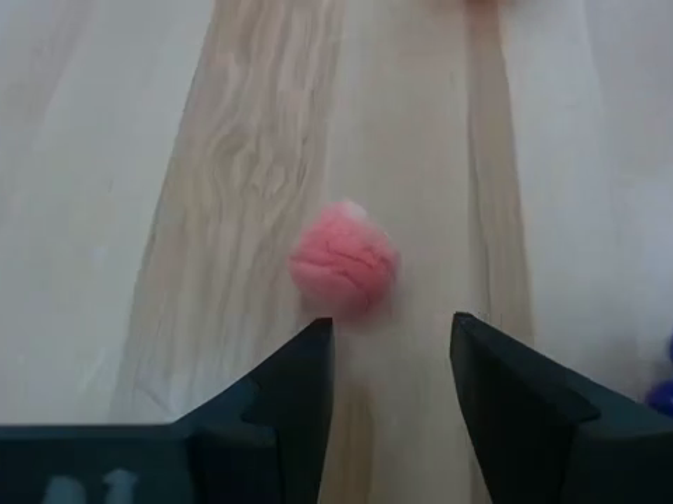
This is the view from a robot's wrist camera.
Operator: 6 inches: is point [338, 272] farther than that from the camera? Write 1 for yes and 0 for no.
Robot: 0
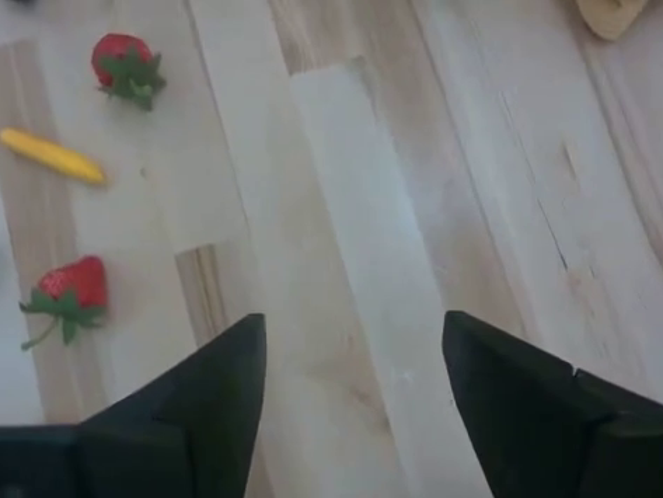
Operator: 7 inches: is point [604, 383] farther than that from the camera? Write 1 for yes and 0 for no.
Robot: 0
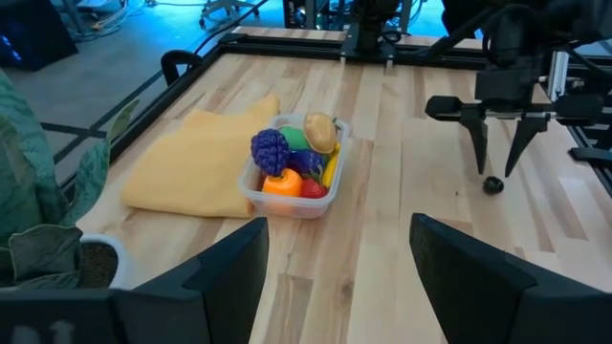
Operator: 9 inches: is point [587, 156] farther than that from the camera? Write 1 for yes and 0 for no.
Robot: 1
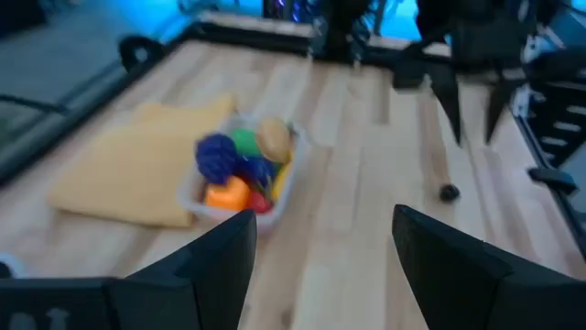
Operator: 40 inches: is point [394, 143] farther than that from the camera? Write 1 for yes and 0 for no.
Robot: 0
